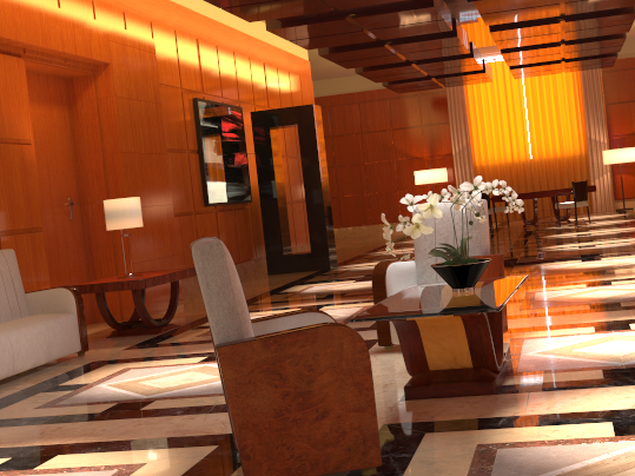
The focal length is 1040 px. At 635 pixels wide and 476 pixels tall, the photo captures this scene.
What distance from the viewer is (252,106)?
16.7m

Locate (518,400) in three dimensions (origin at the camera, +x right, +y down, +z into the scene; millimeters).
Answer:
(979, 787, 5049)

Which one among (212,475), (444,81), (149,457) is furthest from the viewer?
(444,81)

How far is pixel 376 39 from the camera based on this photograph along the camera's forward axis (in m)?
15.7

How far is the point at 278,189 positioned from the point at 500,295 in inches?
426

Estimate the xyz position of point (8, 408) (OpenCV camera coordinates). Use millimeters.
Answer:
(-1888, 1042, 6495)

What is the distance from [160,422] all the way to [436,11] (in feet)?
29.0

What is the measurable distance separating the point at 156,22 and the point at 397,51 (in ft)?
15.9

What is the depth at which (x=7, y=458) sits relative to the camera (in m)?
5.05

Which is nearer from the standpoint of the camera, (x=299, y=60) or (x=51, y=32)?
(x=51, y=32)

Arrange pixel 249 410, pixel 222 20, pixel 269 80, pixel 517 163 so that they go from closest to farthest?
pixel 249 410, pixel 222 20, pixel 269 80, pixel 517 163

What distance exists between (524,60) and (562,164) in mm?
6772

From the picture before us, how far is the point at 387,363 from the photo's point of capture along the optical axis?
6.57m

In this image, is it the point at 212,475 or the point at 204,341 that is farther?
the point at 204,341

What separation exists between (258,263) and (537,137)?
39.6 ft

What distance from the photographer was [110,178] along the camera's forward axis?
11.2m

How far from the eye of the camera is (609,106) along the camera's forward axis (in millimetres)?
25695

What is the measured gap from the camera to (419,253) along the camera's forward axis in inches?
287

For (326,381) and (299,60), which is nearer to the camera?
(326,381)

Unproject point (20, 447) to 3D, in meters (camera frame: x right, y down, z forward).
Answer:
(-1.48, 1.04, 5.29)

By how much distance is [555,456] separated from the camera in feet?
13.0

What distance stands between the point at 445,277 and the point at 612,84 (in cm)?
2151

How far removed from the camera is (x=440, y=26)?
14.4 meters
